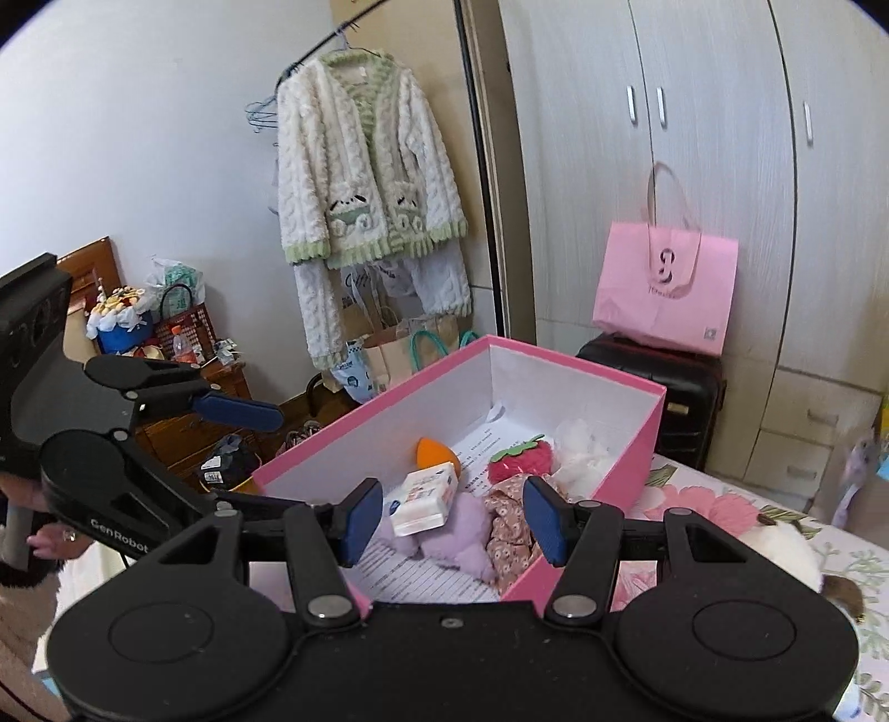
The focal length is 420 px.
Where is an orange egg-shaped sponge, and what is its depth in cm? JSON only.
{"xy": [430, 452], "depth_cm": 39.8}
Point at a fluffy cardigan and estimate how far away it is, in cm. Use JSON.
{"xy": [365, 176], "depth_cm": 100.3}
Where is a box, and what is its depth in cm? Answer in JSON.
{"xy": [492, 394], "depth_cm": 48.4}
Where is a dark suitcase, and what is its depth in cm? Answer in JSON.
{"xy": [693, 379], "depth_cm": 77.2}
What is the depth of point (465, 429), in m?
0.467
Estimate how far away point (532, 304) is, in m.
1.296
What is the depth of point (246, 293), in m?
1.460
